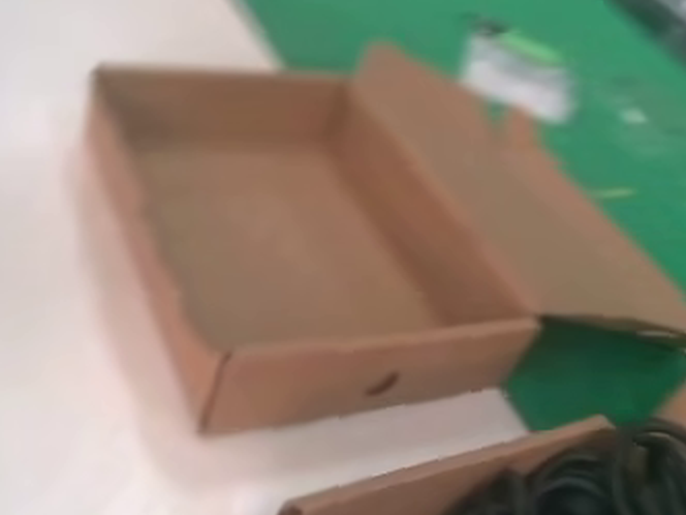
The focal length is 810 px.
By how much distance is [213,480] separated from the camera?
0.35 m

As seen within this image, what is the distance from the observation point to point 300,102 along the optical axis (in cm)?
55.5

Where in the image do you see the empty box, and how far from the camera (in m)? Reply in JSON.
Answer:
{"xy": [149, 265], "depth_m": 0.395}

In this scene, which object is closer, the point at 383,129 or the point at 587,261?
the point at 383,129

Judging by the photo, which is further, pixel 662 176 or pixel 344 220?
pixel 662 176

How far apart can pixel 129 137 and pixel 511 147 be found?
1.032 feet

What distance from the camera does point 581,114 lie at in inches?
30.26

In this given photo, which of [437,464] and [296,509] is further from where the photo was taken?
[437,464]

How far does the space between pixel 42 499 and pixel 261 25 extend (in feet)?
1.57

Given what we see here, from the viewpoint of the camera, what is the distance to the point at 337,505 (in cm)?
29.4

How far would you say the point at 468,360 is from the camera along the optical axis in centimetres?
40.8

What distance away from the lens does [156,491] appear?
337 mm

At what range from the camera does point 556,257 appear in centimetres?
53.7

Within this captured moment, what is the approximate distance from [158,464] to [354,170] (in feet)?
0.89

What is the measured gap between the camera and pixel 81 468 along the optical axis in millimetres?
334

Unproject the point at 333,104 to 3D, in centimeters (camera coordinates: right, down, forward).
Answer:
(-0.6, -10.6, 56.6)

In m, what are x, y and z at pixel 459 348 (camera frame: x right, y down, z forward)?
(0.057, 0.045, 0.396)

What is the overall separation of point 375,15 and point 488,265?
16.50 inches
